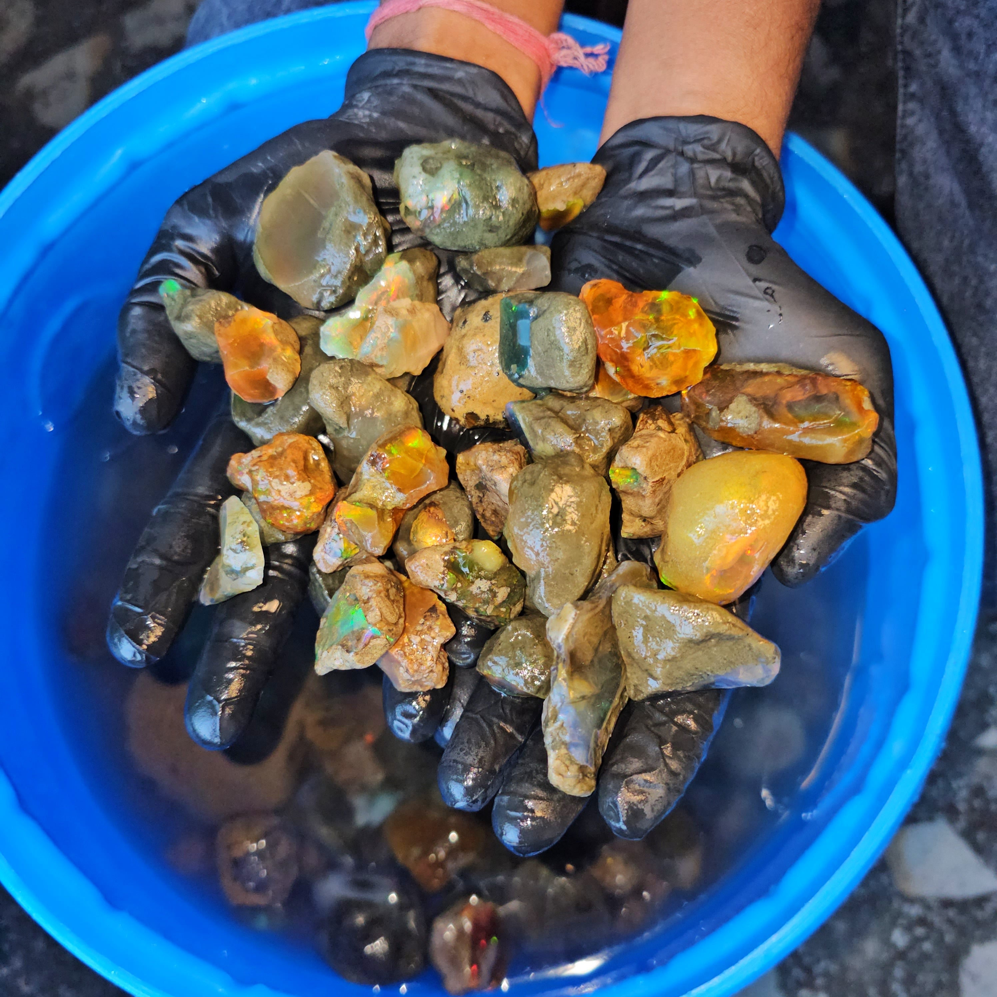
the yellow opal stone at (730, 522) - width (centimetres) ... 3.2
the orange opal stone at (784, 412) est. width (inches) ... 0.9
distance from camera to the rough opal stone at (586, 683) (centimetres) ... 27.7
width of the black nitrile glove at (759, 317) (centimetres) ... 11.5
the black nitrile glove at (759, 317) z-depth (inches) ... 12.4
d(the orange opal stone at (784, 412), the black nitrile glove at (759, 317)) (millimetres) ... 42
